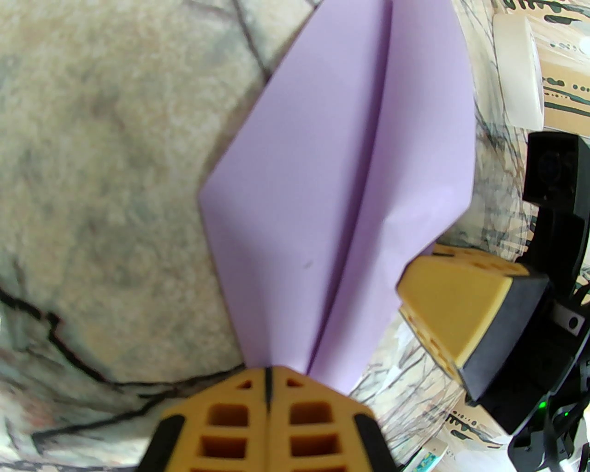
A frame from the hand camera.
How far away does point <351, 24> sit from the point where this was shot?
Point <351, 24> sits about 7.3 centimeters away.
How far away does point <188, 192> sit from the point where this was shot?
Point <188, 192> sits about 6.5 centimeters away.
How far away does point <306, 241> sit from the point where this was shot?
Point <306, 241> sits about 8.0 centimeters away.
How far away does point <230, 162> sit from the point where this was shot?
Point <230, 162> sits about 6.8 centimeters away.
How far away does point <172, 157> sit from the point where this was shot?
Point <172, 157> sits about 6.1 centimeters away.
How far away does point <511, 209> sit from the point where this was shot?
Point <511, 209> sits about 25.8 centimeters away.
